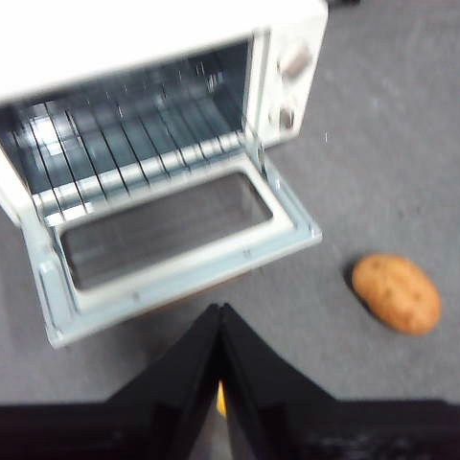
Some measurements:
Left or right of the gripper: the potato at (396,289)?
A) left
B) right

B

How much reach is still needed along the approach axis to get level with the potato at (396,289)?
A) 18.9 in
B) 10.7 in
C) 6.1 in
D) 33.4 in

B

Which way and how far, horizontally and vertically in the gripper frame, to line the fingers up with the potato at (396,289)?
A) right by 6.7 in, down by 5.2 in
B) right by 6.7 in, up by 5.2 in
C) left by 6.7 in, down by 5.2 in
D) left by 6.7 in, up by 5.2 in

A

